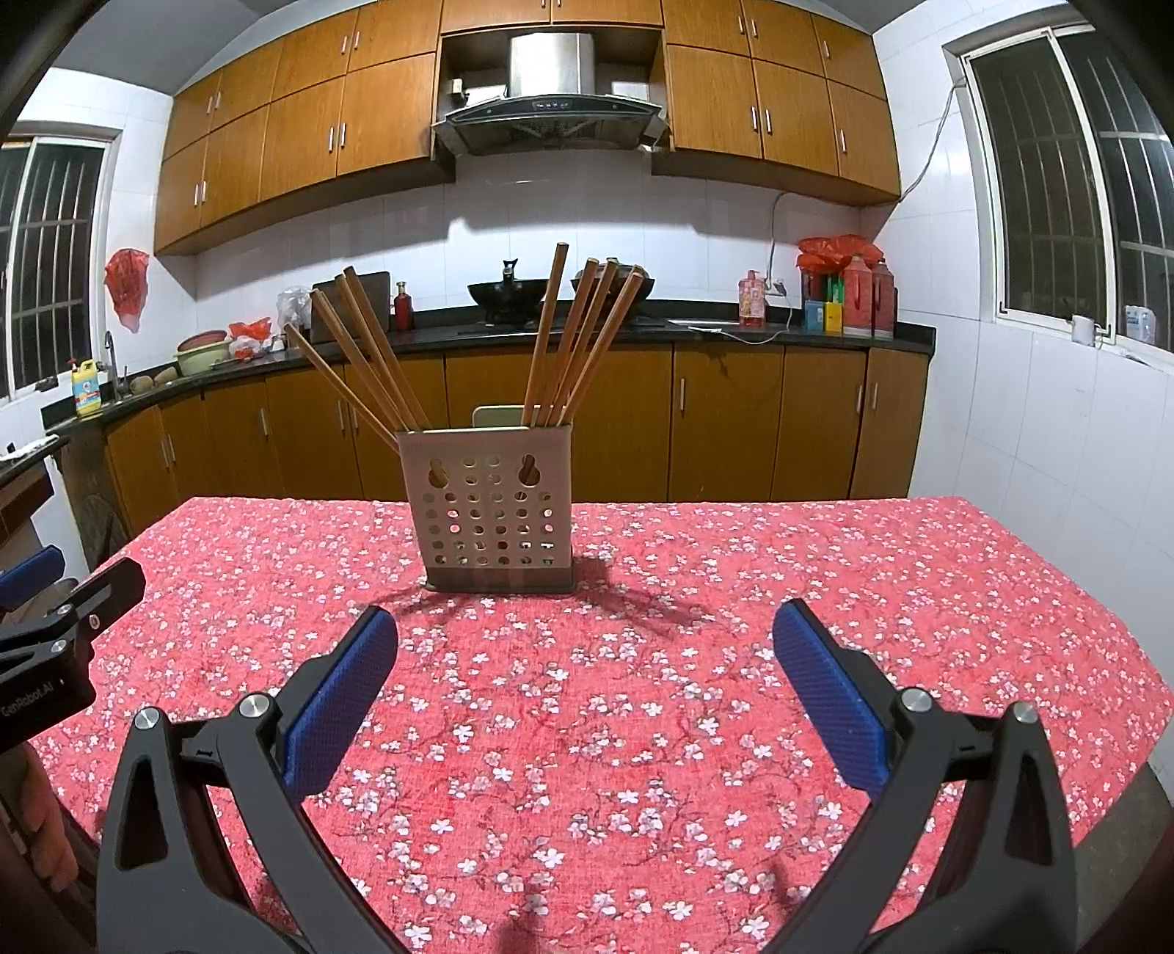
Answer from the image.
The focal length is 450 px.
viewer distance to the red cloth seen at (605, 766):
21 centimetres.
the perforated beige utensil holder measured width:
13 centimetres.
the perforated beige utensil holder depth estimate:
33 centimetres.
